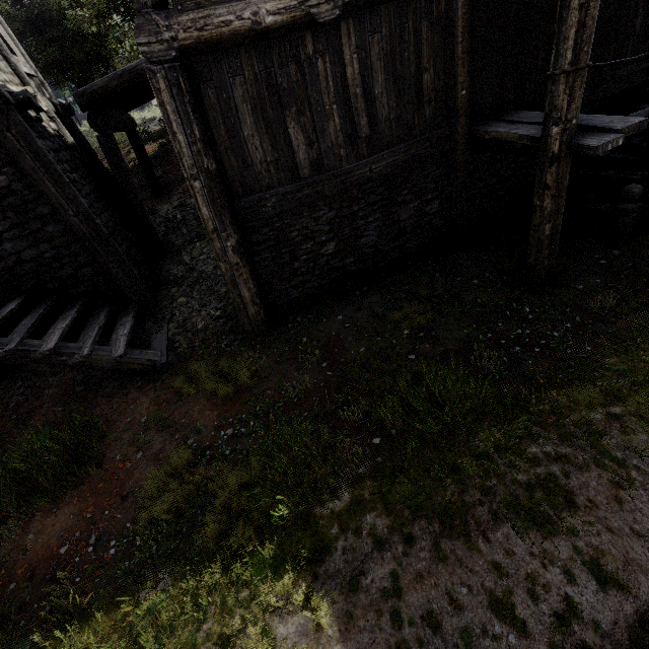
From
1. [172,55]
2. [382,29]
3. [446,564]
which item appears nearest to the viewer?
[446,564]

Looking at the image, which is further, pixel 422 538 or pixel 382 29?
pixel 382 29

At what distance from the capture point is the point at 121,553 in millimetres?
4031

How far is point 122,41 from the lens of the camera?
652 inches

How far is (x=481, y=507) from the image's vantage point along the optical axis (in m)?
3.36

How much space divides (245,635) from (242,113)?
265 inches

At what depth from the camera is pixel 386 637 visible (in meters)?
2.82

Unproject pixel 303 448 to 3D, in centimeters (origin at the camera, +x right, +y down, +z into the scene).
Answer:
(-26, 158, 412)

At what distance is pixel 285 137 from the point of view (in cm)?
555

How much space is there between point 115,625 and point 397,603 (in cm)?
302

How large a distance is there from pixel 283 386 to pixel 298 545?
2525 mm

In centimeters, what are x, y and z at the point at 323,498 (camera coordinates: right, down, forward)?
(-1, 215, 401)

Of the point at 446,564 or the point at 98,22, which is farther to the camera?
the point at 98,22

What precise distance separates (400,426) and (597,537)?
2.09 meters

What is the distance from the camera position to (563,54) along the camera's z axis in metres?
4.21

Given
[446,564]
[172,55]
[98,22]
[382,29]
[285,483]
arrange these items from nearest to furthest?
1. [446,564]
2. [285,483]
3. [172,55]
4. [382,29]
5. [98,22]

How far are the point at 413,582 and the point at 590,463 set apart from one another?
2.20 metres

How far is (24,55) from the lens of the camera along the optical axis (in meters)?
8.77

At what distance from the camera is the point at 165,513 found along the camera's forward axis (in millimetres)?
4348

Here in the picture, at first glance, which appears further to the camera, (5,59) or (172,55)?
(5,59)

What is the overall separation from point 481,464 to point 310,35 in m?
6.54

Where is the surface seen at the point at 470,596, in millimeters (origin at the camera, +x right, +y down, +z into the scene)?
(1290, 2414, 2877)

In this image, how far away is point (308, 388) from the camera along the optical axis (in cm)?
551
